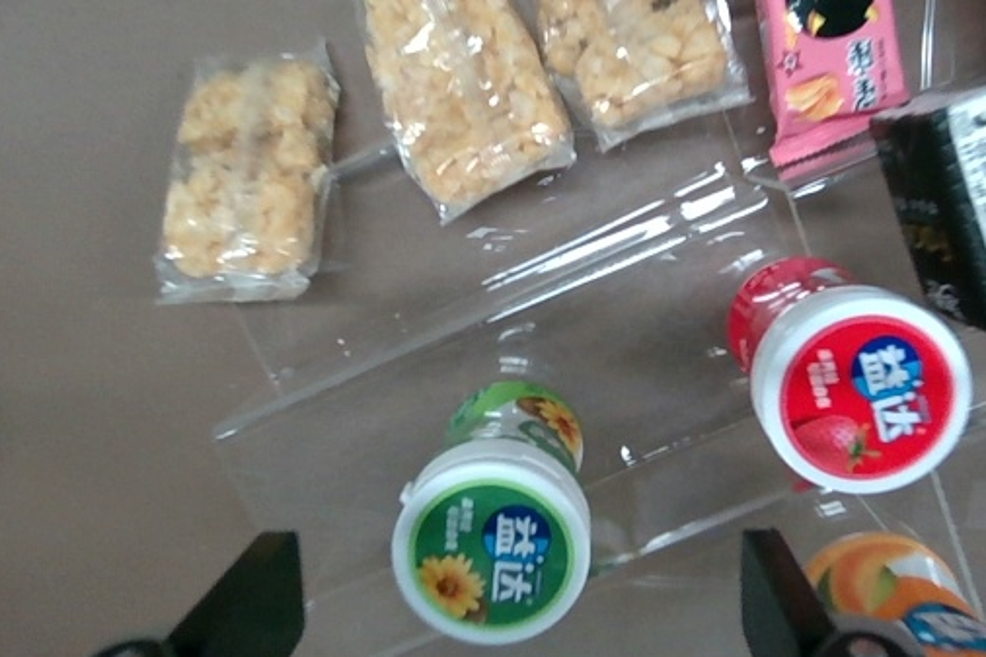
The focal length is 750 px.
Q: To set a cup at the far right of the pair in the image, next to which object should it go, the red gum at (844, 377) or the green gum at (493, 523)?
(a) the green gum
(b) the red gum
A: b
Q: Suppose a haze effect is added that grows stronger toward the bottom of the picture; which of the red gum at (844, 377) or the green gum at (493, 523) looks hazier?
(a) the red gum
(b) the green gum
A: b
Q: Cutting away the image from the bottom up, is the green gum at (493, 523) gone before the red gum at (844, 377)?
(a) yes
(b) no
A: a
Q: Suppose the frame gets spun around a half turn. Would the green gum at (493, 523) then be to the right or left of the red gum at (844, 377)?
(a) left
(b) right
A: b
